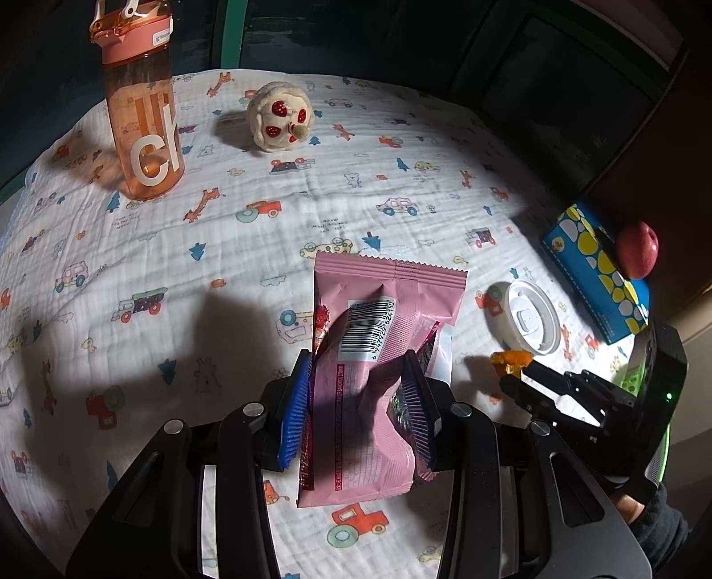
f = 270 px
Q1. What's the distance to the surface at (241, 286) from the camera position? In meters, please. Roughly is fine.
A1. Approximately 0.21 metres

Q2. What depth does the camera see the surface at (232, 387) at? In meters, please. Roughly is fine.
A2. Approximately 0.17 metres

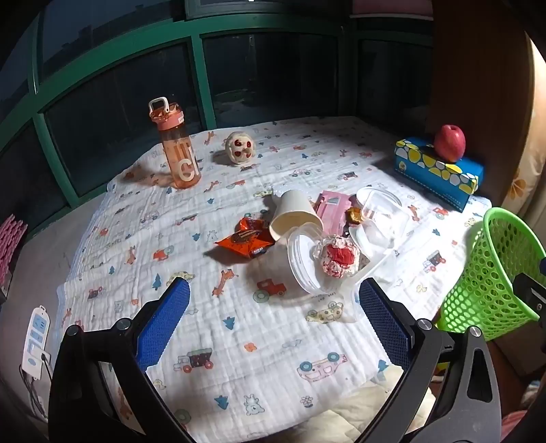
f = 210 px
Q3. What's the distance to the surface at (340, 52) from the camera position? In meters, please. Roughly is fine.
A3. Approximately 0.66 metres

Q4. What depth does the camera see the surface at (347, 158) at? In meters, please. Roughly is fine.
A4. Approximately 0.54 metres

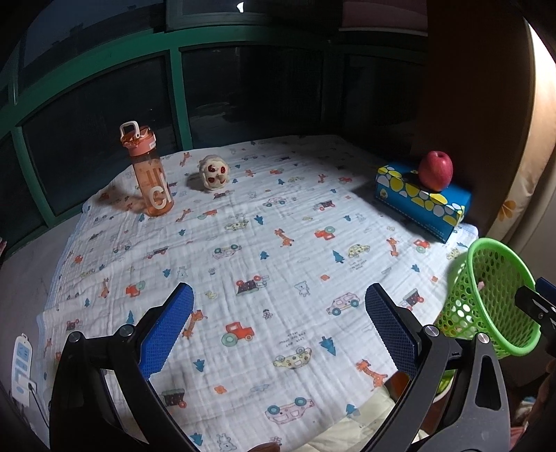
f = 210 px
Q5. What's the distance to the surface at (133, 280) from the camera position? In meters, please. Roughly is fine.
A5. Approximately 0.32 metres

Q6. What depth does the camera see the surface at (426, 267) at? In meters, please. Roughly is fine.
A6. Approximately 0.32 metres

